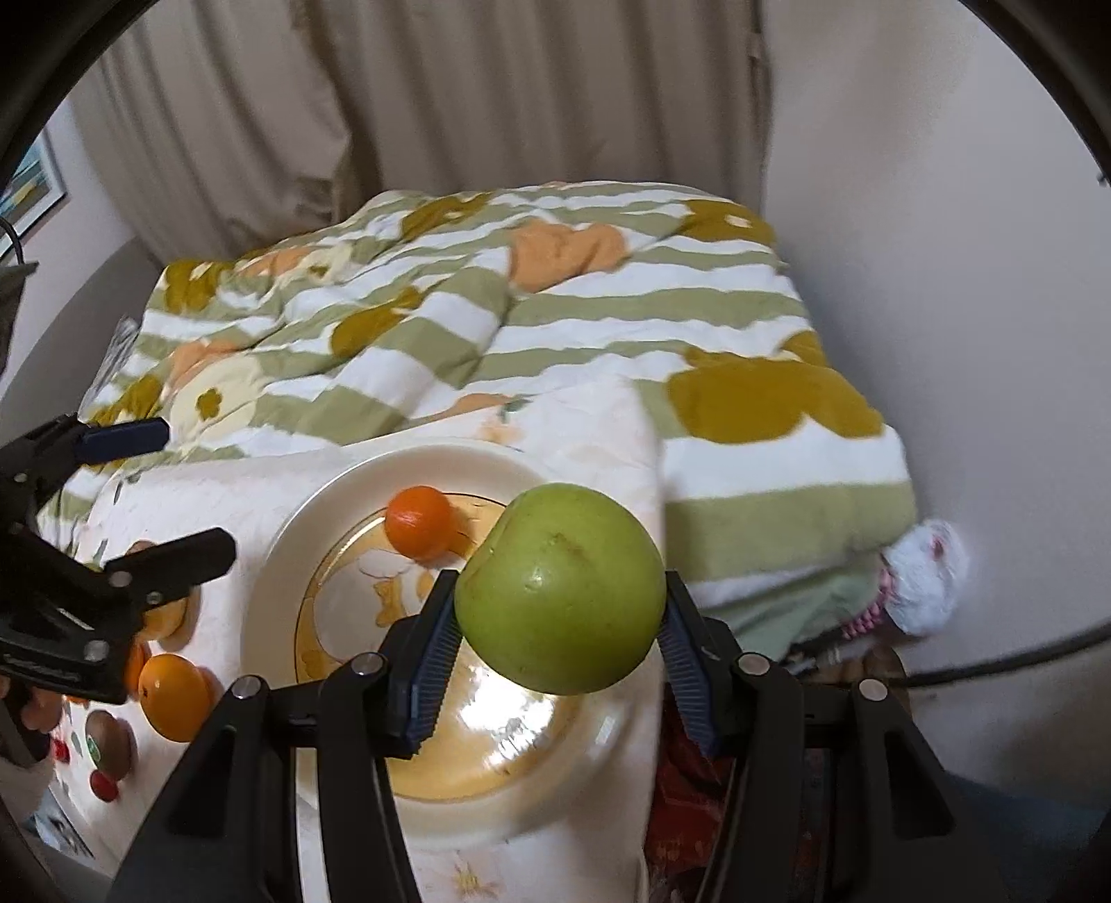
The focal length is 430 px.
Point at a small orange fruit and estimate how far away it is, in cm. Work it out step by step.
Position in the image: (418, 525)
Edge pixels: (419, 485), (419, 560)
Size in the image = 560 - 485 = 75 px
True size ≈ 3.6 cm
Depth = focal length × true size / size in the image = 430 × 3.6 / 75 = 20.6 cm
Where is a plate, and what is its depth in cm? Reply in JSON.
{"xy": [507, 757], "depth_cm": 15.6}
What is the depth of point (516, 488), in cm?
21.2
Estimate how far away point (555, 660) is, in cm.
8.4
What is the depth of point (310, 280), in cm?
75.2
